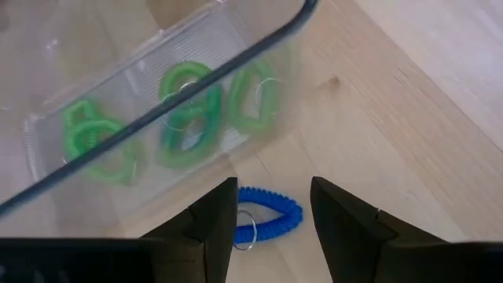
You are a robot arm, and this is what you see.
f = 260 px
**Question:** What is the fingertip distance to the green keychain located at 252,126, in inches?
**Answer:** 3.2 inches

